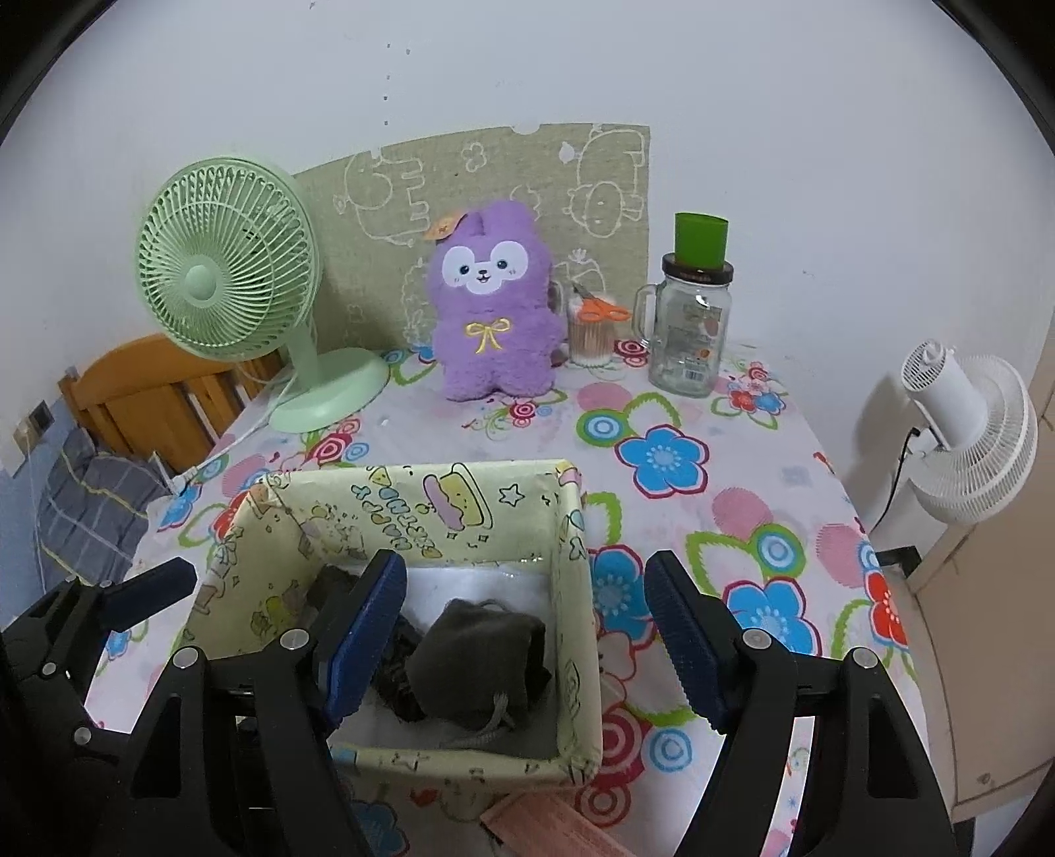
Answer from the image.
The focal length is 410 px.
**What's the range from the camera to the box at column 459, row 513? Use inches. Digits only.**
8.9

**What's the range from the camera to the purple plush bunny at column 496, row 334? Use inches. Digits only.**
15.4

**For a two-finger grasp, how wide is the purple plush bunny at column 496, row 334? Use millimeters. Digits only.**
119

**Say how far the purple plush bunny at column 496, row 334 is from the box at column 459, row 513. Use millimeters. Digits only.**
224

